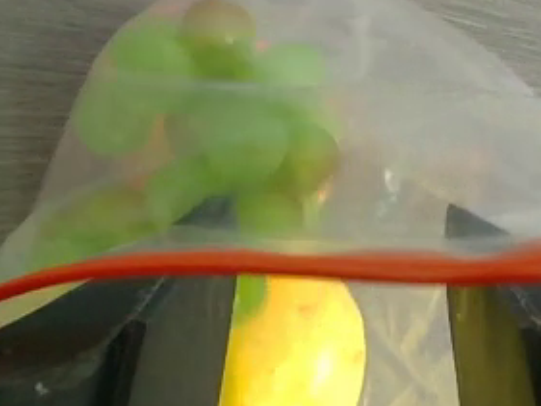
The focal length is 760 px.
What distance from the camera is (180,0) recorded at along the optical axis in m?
0.29

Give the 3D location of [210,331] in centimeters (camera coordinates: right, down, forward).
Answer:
(-0.9, 2.1, 12.6)

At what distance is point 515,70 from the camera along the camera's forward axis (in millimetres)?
464

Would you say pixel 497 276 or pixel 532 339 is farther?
pixel 497 276

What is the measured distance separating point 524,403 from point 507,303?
0.55 inches

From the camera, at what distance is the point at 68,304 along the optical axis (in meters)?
0.10

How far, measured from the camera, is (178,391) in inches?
4.08

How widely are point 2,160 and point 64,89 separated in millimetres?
33

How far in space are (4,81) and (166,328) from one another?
19.3 cm

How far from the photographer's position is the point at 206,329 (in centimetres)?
12.2

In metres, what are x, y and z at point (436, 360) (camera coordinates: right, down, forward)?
(0.096, 0.091, 0.438)

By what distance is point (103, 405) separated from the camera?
0.242 feet

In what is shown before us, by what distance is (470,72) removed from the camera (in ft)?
1.41

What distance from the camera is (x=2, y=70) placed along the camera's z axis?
0.860 feet

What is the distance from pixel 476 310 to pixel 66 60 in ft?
0.67

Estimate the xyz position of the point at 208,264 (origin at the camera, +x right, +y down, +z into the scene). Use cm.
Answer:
(-0.9, 0.9, 12.1)

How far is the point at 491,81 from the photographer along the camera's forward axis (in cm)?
44.7

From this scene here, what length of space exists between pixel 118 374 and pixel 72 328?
13 millimetres

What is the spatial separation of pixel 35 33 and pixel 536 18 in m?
0.34
